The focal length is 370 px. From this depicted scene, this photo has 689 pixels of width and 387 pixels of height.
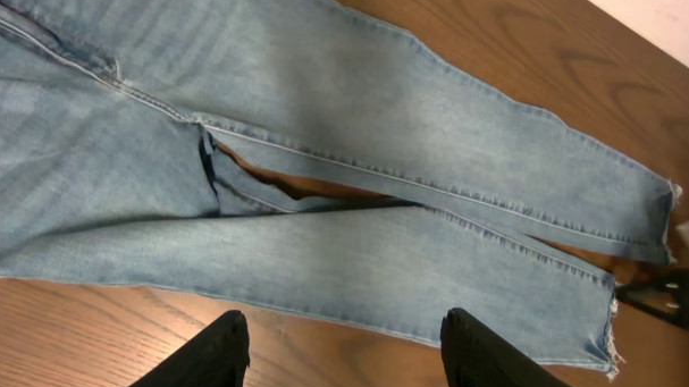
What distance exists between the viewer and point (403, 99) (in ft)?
1.468

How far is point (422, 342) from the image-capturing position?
42.0 centimetres

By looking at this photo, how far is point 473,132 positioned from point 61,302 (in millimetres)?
483

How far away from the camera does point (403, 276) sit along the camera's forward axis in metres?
0.424

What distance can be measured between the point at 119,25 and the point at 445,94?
0.370 meters

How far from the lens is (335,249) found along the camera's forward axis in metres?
0.410

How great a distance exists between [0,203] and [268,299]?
26.7cm

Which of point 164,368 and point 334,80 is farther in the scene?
point 334,80

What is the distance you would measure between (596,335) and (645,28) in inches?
17.47

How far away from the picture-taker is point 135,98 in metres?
0.374

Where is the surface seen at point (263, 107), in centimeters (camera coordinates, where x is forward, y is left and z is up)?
(41.0, 8.9, 9.6)

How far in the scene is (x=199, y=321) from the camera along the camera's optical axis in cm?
37.1

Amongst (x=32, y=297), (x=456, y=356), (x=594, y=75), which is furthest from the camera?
(x=594, y=75)

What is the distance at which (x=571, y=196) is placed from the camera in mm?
486

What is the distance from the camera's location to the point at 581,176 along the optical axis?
493mm

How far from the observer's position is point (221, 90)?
401mm

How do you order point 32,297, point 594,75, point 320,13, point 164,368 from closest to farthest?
point 164,368, point 32,297, point 320,13, point 594,75

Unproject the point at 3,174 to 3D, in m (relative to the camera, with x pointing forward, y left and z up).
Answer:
(0.348, 0.323, 0.018)

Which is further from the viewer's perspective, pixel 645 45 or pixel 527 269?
pixel 645 45

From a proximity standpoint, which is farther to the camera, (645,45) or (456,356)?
(645,45)

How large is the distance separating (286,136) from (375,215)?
0.437 feet

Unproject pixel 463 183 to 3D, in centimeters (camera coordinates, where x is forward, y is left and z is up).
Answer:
(45.4, -14.7, 1.2)

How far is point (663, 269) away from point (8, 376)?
2.537 feet
